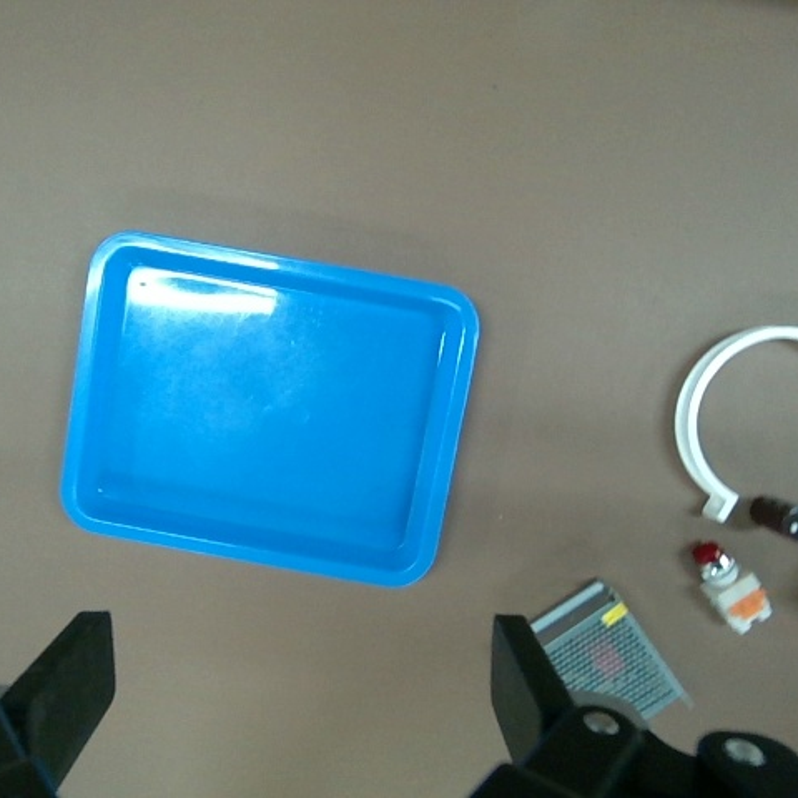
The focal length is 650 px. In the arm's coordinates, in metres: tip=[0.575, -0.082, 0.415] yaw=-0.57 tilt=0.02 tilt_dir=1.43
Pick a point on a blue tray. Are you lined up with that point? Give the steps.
Blue tray: pixel (268, 403)
Where the gripper would land: (337, 444)
Offset right in the image ~ -0.060 m
Offset up in the image ~ 0.039 m
Image right, in the arm's axes = (cos(yaw), sin(yaw)) = (cos(-0.57), sin(-0.57)) = (0.842, -0.540)
Image up, in the arm's axes = (-sin(yaw), cos(yaw)) = (0.540, 0.842)
Move = offset right * image right + offset up * image up = -0.060 * (0.842, -0.540) + 0.039 * (0.540, 0.842) = (-0.029, 0.065) m
Goal = tip + move = (0.575, -0.082) + (-0.029, 0.065) = (0.546, -0.017) m
Length of the move = sqrt((-0.029)**2 + 0.065**2) = 0.071 m
Lined up (within 0.02 m)? 0.071 >= 0.02, so no
